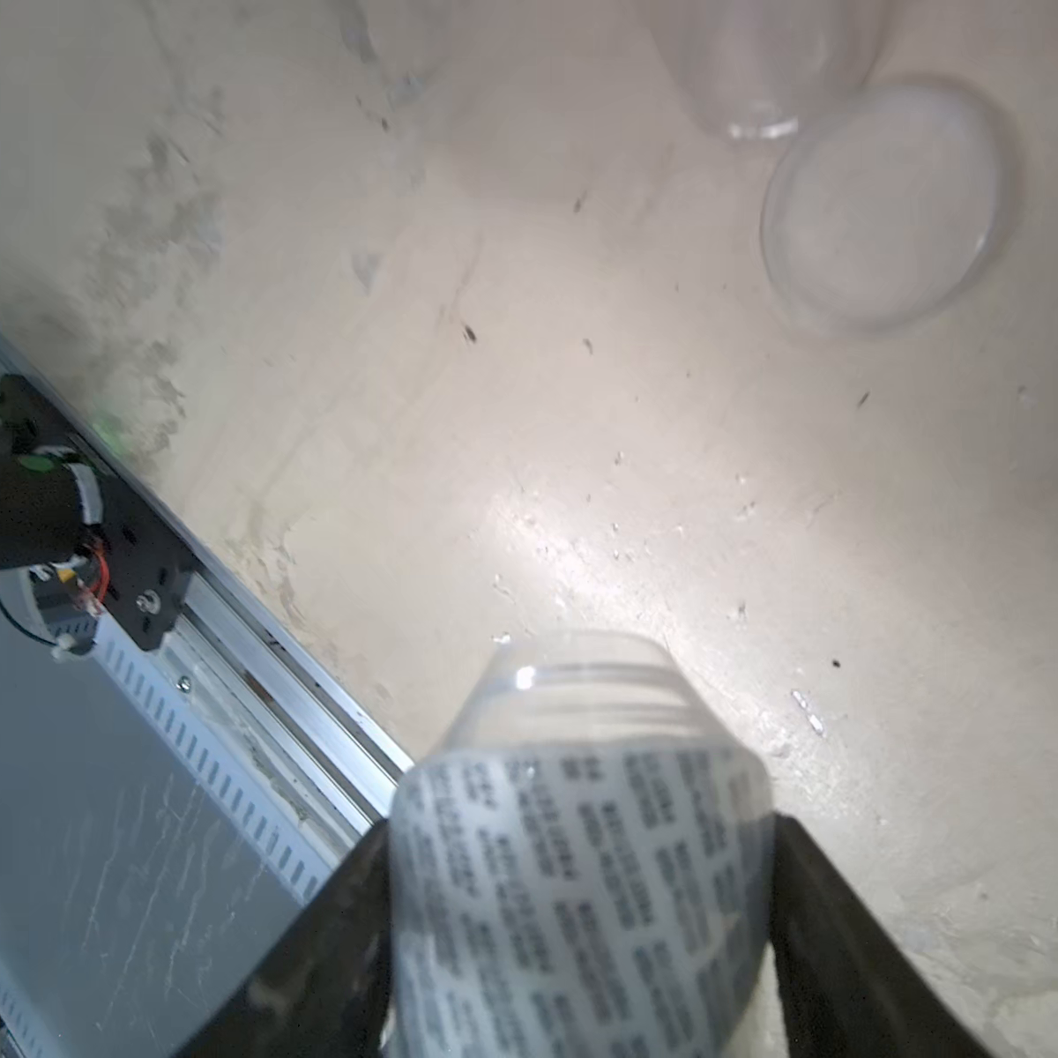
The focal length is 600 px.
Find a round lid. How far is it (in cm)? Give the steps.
Location: (884, 200)
Opposite edges: (851, 101), (917, 315)
Span in pixels = √((917 - 851)² + (315 - 101)²) = 224 px
True span ≈ 6.6 cm
Distance = focal length · true span / span in pixels = 600 · 6.6 / 224 = 17.7 cm
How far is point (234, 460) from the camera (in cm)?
32.0
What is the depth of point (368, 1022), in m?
0.07
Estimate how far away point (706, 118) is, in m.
0.20
